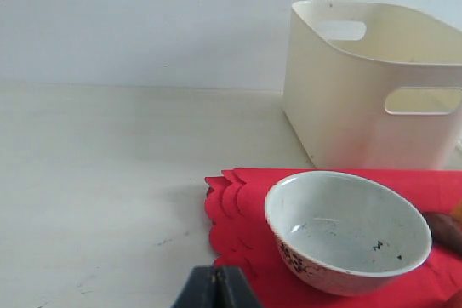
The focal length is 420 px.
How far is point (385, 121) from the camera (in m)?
0.414
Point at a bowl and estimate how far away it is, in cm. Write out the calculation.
Pixel: (348, 233)
Edge pixels: (280, 254), (410, 202)
Size in pixels = sqrt((410 - 280)**2 + (254 - 202)**2) = 140 px
True size ~ 11.2 cm
Distance from the camera = focal length * true size / size in pixels = 420 * 11.2 / 140 = 33.6 cm
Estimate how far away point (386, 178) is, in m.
0.443
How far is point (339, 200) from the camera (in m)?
0.372
